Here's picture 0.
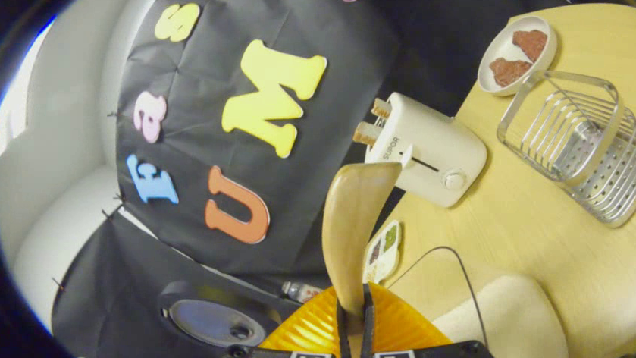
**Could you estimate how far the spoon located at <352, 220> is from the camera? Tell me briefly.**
I'd estimate 0.09m.

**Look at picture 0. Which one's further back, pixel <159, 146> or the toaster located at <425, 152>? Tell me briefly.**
Pixel <159, 146> lies farther out.

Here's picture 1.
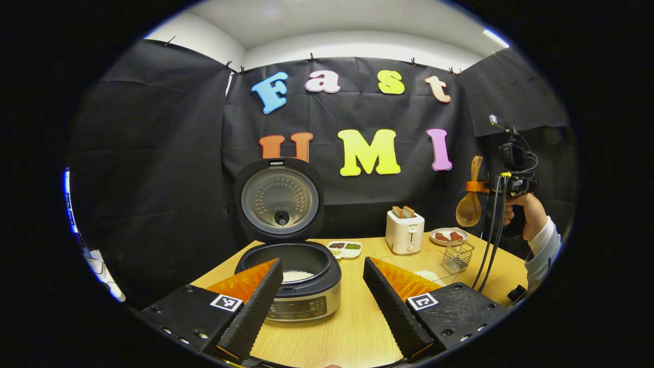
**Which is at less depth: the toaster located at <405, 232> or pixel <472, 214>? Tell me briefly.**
It looks like pixel <472, 214> is nearer.

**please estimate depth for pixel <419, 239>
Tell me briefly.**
Maybe 0.55m.

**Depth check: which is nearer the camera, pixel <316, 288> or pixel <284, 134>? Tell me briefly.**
Going with pixel <316, 288>.

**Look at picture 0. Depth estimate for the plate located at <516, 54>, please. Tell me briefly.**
Estimated at 0.28m.

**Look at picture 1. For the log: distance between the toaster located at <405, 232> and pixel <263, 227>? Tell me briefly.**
Best guess: 0.48m.

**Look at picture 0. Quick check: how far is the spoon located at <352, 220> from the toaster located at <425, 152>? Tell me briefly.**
I'd say 0.26m.

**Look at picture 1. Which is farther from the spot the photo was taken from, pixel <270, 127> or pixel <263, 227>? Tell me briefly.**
Looks like pixel <270, 127>.

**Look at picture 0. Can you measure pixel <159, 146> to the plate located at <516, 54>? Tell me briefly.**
approx 1.18m

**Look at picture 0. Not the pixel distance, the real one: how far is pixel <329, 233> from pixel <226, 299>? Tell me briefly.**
0.32m

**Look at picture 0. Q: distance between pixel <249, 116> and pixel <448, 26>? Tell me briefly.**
About 0.66m apart.

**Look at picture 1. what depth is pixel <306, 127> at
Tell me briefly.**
I'd say 0.92m.

